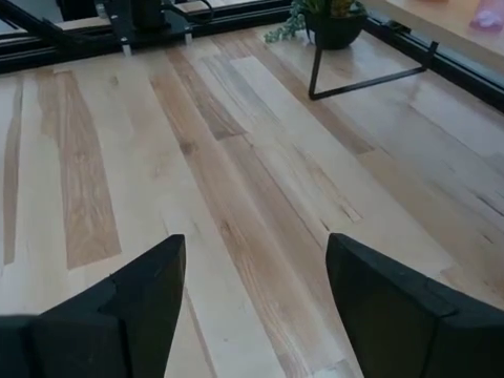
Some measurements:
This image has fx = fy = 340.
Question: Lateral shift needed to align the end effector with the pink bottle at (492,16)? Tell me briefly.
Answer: Just about 0.185 m to the right.

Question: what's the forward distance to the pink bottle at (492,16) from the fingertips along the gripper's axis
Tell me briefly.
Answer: 0.183 m more.

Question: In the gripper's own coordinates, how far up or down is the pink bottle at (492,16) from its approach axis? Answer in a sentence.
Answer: Shift 0.088 m up.

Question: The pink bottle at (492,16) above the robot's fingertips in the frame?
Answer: Yes.

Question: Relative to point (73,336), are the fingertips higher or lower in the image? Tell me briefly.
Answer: In the image, the fingertips appear higher than point (73,336).

